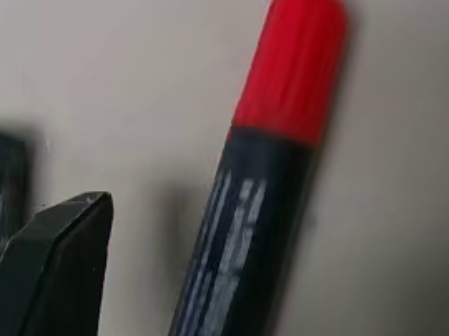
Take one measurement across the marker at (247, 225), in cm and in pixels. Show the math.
Actual span ≈ 2.1 cm
Endpoints: (204, 213), (298, 240)
Apparent span = √((298 - 204)² + (240 - 213)²) = 98 px
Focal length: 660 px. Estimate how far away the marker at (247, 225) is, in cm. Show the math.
Distance from the camera = focal length · actual span / apparent span = 660 · 2.1 / 98 = 14.1 cm
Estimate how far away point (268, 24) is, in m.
0.140
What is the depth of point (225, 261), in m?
0.130
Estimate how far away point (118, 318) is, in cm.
14.2
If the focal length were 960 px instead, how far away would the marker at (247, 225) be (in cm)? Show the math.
Distance from the camera = focal length · actual span / apparent span = 960 · 2.1 / 98 = 20.6 cm
